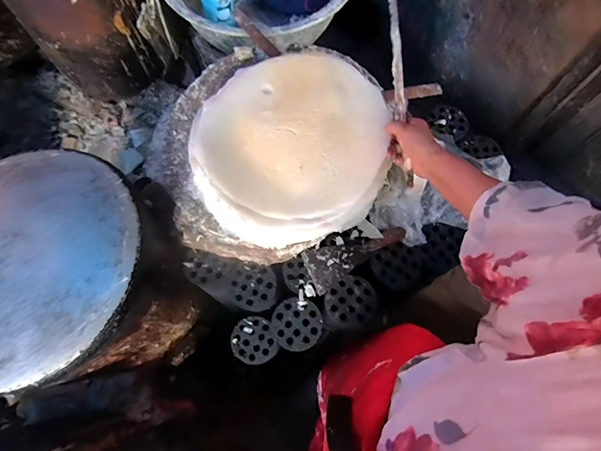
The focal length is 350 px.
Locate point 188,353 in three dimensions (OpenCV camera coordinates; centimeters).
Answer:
(-25.9, 29.4, 80.1)

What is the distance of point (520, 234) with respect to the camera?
1.143 ft

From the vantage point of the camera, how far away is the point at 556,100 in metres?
1.21

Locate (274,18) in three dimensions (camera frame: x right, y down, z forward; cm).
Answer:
(-7.6, -61.7, 103.3)

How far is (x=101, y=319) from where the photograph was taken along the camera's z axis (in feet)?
1.64

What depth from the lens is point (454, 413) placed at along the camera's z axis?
0.26 metres

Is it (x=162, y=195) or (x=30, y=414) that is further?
(x=30, y=414)

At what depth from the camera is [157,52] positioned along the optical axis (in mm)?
1011

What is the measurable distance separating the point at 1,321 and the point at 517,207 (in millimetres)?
688

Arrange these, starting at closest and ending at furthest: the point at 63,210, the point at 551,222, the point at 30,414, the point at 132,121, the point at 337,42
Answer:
the point at 551,222, the point at 63,210, the point at 30,414, the point at 132,121, the point at 337,42

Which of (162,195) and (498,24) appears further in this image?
(498,24)

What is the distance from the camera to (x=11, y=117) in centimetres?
114.1

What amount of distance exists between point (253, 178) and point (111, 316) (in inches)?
12.00

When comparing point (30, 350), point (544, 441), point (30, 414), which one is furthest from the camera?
point (30, 414)

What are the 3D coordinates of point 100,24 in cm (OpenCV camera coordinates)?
(-51.1, -51.3, 88.6)

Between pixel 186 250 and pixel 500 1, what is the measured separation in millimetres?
1272

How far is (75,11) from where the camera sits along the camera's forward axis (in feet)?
2.72

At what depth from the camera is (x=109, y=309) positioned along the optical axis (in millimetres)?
504

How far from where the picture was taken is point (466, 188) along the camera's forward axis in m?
0.49

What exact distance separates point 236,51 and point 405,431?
2.403ft

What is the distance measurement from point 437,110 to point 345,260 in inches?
16.76

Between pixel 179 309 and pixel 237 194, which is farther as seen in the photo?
pixel 179 309

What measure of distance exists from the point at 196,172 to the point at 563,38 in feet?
4.01
